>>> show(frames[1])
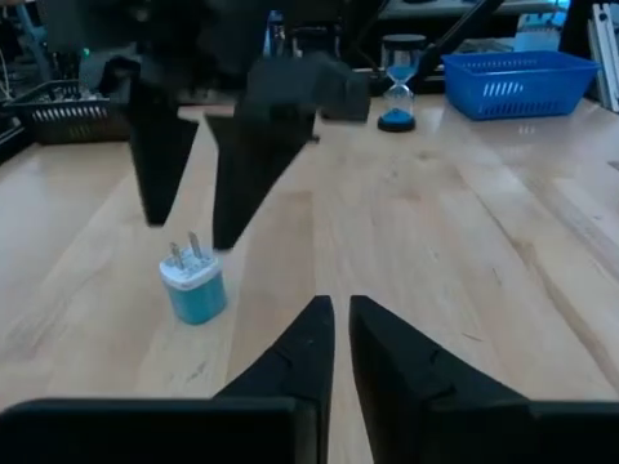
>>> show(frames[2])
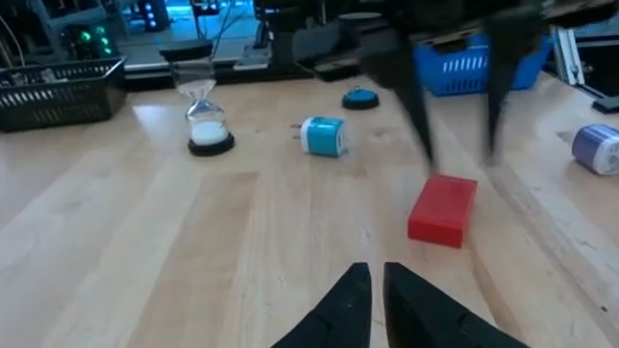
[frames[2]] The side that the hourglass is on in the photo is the left.
